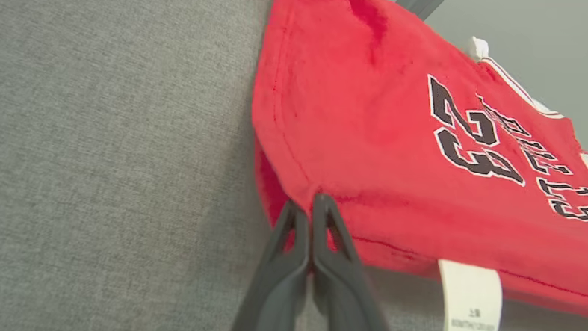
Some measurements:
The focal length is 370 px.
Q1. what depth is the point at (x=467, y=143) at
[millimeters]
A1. 282mm

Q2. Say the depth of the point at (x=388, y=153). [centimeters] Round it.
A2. 22cm

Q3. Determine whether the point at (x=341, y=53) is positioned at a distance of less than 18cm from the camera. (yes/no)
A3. no

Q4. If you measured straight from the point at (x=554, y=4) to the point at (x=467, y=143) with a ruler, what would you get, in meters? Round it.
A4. 0.58m

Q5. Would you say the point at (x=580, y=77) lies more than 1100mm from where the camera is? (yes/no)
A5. no

